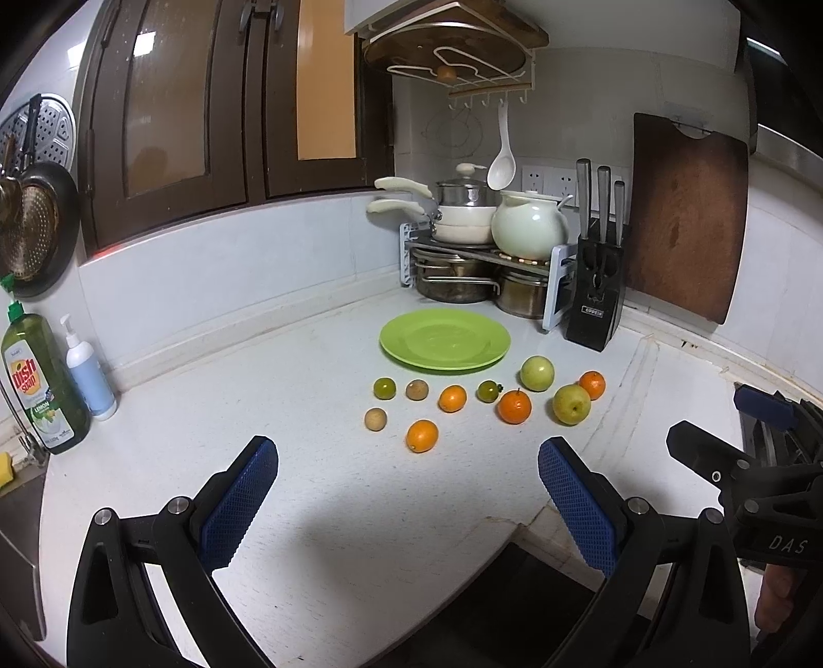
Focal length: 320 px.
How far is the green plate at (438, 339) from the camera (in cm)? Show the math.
True size ≈ 22.2 cm
Edges: (379, 339), (510, 339)
Apparent size = 510 - 379 = 131 px
Depth = focal length · true size / apparent size = 320 · 22.2 / 131 = 54.2 cm
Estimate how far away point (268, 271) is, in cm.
58.5
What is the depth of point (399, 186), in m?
0.630
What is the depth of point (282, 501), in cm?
27.2
